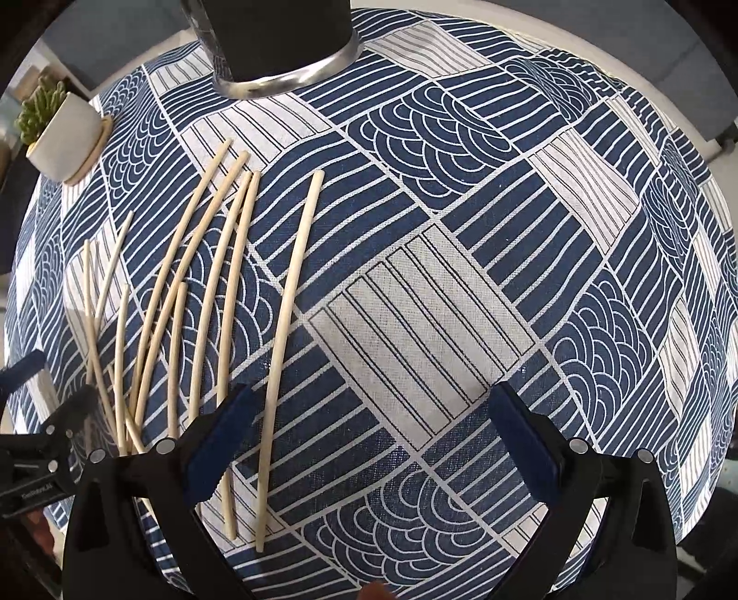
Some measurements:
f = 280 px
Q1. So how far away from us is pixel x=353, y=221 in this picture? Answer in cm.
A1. About 12.3 cm.

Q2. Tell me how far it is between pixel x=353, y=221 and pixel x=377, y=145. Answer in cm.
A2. About 4.7 cm.

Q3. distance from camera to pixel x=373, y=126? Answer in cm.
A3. About 13.1 cm.

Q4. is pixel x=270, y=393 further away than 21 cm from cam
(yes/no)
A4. No.

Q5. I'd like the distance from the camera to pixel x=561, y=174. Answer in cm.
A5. About 12.6 cm.

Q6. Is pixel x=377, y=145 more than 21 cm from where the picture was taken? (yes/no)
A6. No.

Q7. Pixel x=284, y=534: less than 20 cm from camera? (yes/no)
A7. Yes.

